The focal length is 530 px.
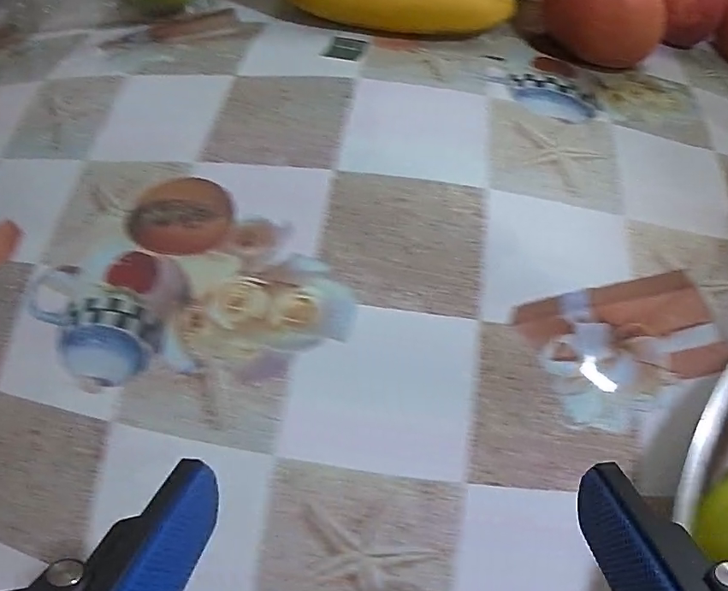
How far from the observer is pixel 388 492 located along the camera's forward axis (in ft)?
0.56

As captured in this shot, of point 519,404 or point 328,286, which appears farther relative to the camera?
point 328,286

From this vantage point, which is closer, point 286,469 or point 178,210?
point 286,469

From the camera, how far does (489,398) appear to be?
18.3 centimetres

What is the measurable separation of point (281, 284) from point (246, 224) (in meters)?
0.03

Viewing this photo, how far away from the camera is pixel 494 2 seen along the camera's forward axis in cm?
25.7

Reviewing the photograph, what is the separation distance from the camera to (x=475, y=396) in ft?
0.60

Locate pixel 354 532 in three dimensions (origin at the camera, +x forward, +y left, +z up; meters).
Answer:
(0.164, 0.004, -0.079)

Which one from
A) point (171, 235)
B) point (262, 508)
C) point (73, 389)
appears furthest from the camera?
point (171, 235)

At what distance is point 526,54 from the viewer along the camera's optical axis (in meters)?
0.27

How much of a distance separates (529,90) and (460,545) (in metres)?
0.22

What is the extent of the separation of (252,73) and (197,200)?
0.09 meters

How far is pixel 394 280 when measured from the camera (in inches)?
8.06

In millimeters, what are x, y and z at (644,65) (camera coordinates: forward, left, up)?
(274, -174, 148)

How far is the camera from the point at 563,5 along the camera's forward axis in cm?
24.5

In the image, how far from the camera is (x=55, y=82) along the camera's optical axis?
0.27 m

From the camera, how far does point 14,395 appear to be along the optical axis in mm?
186

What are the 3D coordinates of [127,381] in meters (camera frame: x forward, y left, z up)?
(0.189, 0.093, -0.033)

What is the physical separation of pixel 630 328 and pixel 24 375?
0.26 metres

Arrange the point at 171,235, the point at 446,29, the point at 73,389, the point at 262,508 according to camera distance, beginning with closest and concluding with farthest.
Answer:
the point at 262,508 < the point at 73,389 < the point at 171,235 < the point at 446,29

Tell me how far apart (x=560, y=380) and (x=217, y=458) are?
129 millimetres

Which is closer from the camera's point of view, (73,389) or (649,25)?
(73,389)
